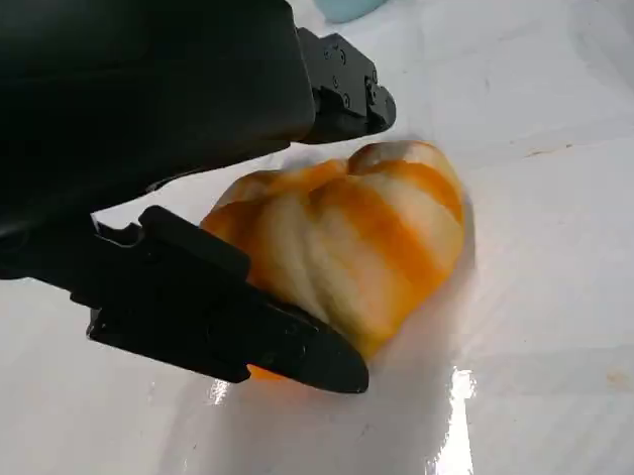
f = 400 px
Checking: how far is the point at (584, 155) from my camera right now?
140 mm.

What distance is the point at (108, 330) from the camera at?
81 mm.

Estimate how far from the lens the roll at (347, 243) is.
119 mm.

